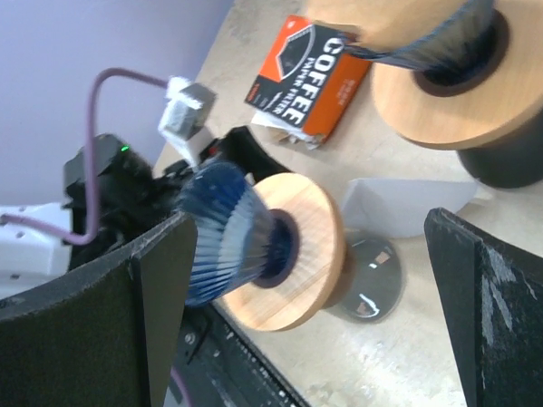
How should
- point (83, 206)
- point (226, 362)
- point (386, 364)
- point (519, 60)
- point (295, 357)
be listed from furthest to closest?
point (226, 362) > point (295, 357) > point (83, 206) > point (386, 364) > point (519, 60)

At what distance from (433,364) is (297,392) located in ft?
0.51

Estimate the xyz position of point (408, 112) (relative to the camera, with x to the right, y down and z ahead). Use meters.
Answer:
(0.087, -0.058, 0.243)

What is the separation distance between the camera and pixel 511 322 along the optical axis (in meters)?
0.08

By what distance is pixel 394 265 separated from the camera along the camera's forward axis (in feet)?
1.22

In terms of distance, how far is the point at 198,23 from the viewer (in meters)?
0.76

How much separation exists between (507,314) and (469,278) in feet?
0.07

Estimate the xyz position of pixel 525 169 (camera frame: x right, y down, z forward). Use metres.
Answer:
(0.198, -0.027, 0.289)

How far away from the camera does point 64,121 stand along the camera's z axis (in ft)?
2.30

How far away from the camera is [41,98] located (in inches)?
26.35

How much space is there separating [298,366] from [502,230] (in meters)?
0.25

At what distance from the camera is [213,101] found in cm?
36.8

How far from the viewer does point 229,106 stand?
2.169 feet

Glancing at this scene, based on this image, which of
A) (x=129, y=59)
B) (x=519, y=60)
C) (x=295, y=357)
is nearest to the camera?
(x=519, y=60)

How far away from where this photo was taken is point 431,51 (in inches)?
7.41

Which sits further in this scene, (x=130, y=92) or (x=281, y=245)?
(x=130, y=92)

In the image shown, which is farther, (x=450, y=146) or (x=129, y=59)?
(x=129, y=59)

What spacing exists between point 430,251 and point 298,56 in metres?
0.40

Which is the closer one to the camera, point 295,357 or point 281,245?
point 281,245

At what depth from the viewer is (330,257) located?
0.26 metres

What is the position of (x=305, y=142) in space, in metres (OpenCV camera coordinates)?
(0.044, -0.079, 0.512)

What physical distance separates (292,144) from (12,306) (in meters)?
0.47

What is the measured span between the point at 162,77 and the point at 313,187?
572 millimetres
